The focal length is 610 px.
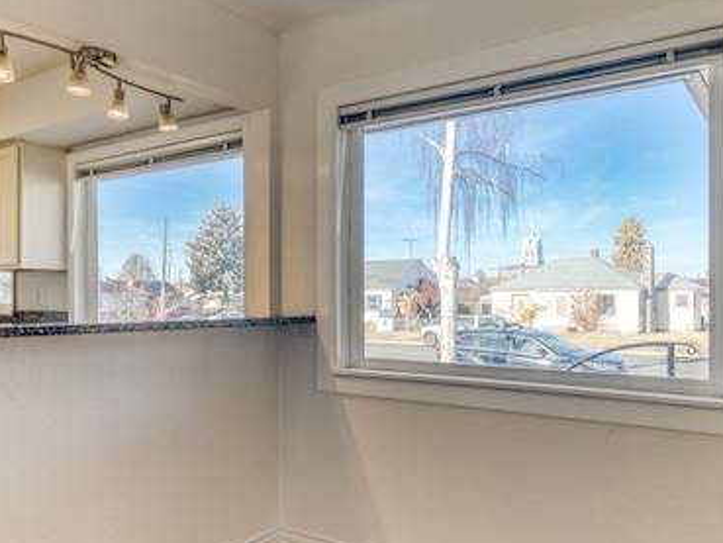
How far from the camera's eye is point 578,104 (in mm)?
2179

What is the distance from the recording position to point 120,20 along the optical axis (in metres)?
2.21

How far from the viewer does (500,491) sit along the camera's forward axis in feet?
7.12

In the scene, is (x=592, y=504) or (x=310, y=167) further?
(x=310, y=167)

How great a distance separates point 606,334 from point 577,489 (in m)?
0.54

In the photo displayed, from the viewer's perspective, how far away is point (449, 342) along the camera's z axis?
2410 millimetres

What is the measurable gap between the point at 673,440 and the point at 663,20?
1307mm

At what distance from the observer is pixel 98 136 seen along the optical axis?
3.81 m

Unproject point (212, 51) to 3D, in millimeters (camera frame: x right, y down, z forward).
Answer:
(-599, -879, 2543)

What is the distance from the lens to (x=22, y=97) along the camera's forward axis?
3.46 m

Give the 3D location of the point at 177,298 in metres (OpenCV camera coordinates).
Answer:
(-1.09, 0.17, 3.61)

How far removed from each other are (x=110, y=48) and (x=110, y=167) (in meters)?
1.85

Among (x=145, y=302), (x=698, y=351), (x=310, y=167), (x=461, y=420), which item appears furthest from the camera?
(x=145, y=302)

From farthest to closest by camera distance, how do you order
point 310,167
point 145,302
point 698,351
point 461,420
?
point 145,302 → point 310,167 → point 461,420 → point 698,351

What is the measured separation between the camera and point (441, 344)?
243cm

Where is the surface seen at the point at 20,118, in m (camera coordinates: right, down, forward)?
(-1.90, -0.84, 3.49)

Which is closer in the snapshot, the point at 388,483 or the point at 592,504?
the point at 592,504

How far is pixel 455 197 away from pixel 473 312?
464 mm

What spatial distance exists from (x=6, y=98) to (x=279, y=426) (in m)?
2.47

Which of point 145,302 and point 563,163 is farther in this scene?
point 145,302

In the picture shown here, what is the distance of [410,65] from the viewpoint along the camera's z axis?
8.07 feet

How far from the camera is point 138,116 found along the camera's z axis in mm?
3485

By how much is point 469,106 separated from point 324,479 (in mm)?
1656
